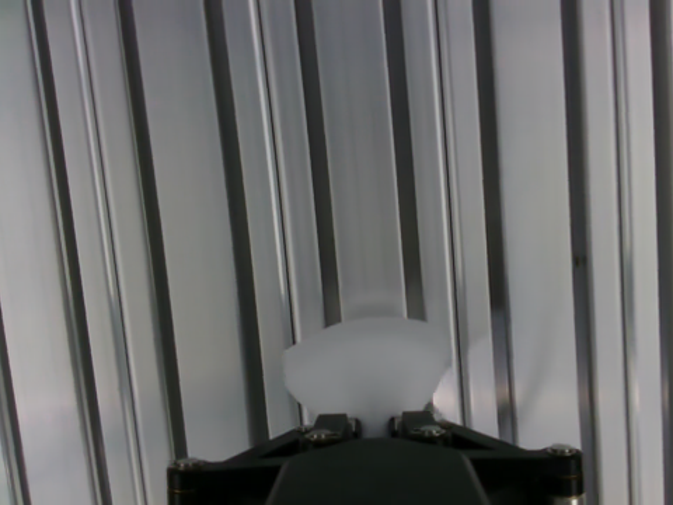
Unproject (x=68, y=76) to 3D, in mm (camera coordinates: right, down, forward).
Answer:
(-121, -80, 299)

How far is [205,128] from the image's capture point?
296 millimetres

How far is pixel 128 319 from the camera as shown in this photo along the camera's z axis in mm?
309

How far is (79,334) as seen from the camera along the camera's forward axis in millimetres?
312

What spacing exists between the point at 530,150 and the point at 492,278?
0.201 feet

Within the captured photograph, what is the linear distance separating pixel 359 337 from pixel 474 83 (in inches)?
5.01

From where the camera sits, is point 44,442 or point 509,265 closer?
point 509,265

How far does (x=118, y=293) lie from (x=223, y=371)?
0.06 metres

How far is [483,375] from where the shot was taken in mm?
299

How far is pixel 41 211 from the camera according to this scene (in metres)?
0.31

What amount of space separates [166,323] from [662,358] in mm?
237

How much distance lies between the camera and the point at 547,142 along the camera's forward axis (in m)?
0.28

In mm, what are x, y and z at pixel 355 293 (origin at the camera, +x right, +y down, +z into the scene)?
(9, 20, 299)

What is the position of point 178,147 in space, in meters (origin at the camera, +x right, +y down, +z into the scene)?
(-0.072, -0.048, 0.298)

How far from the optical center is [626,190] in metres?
0.28

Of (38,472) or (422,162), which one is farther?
(38,472)

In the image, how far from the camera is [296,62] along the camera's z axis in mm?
290

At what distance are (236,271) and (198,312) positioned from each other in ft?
0.09

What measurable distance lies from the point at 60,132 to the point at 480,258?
0.663 ft

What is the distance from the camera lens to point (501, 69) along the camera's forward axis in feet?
0.93

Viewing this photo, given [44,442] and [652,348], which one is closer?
[652,348]
